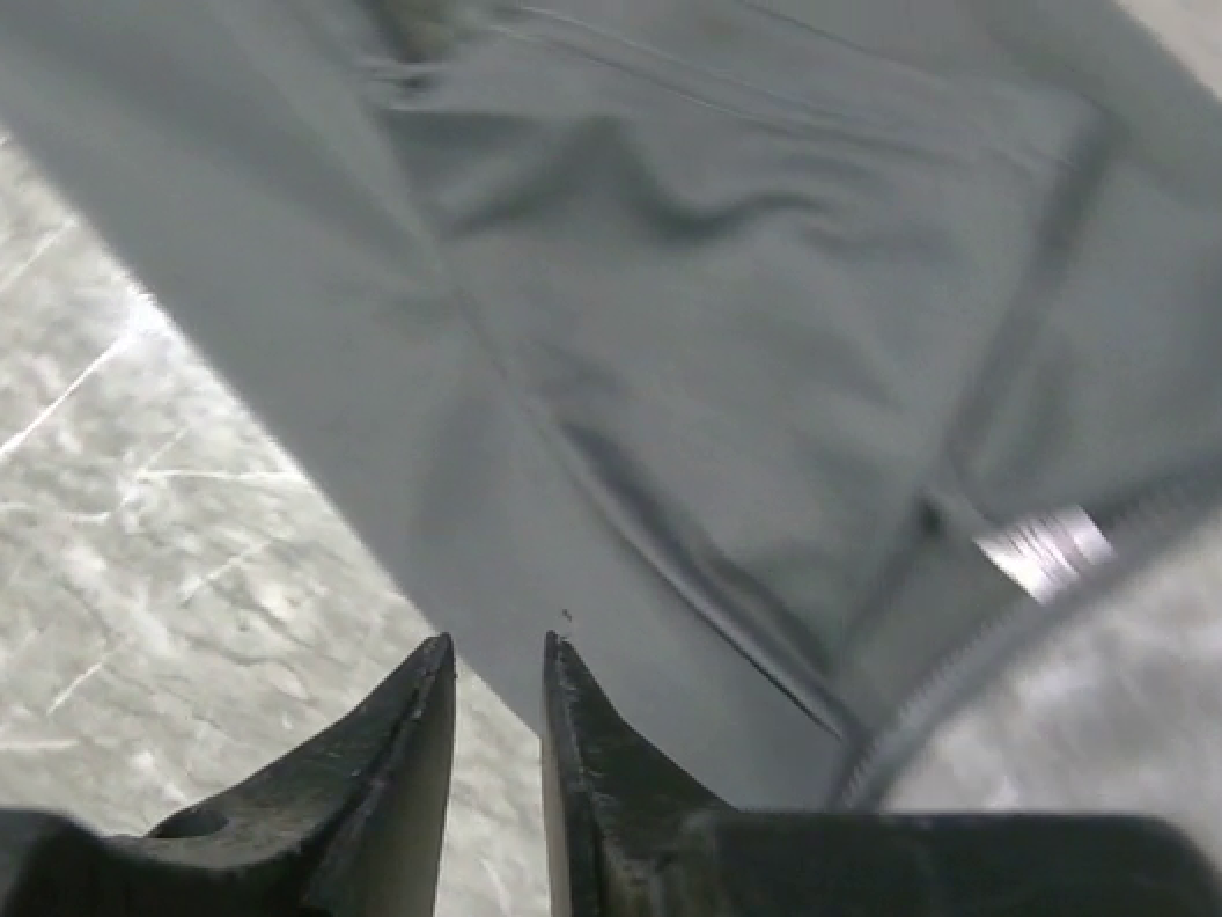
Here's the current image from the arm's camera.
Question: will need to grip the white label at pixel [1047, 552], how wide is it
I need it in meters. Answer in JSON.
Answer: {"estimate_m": 0.021}

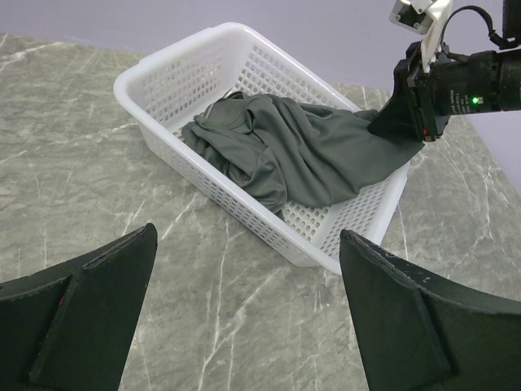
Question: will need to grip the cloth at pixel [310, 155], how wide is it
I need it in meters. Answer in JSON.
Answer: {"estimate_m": 0.150}

